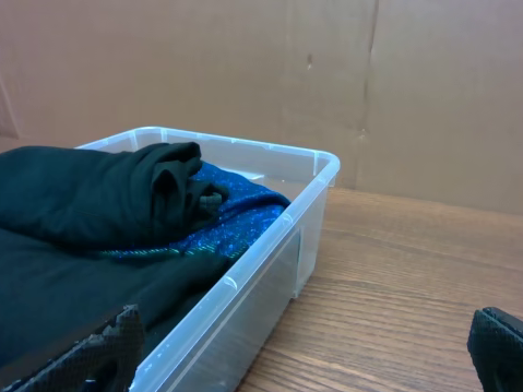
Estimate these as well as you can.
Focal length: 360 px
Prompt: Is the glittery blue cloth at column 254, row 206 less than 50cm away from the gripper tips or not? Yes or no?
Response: yes

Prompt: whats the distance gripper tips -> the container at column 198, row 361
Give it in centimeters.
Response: 11.4

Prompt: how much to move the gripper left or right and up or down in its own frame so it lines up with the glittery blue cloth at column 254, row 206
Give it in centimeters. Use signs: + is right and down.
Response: (-4.7, 7.1)

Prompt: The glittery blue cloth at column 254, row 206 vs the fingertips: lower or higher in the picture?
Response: higher

